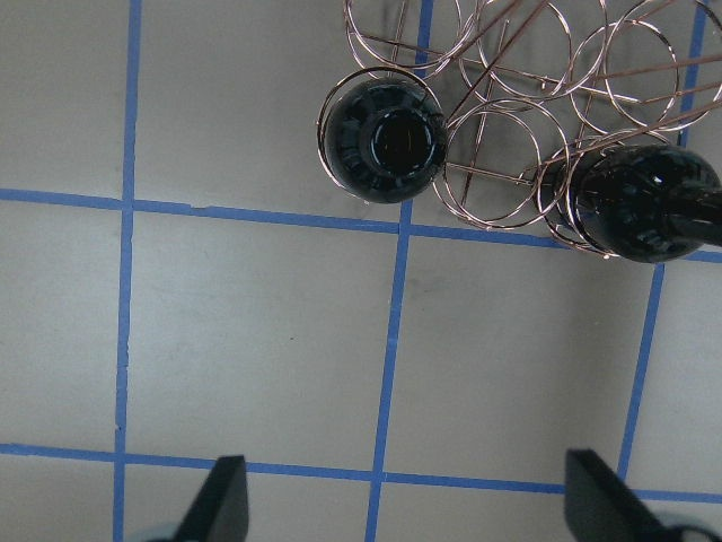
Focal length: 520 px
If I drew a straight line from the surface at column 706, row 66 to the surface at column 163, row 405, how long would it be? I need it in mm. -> 572 millimeters
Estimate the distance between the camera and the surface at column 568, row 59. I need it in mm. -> 444 millimeters
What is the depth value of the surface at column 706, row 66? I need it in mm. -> 449 millimeters
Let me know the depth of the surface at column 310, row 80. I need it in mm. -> 442 millimeters
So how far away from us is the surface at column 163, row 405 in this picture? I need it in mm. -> 482 millimeters
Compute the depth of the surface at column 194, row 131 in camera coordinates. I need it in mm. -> 446 millimeters
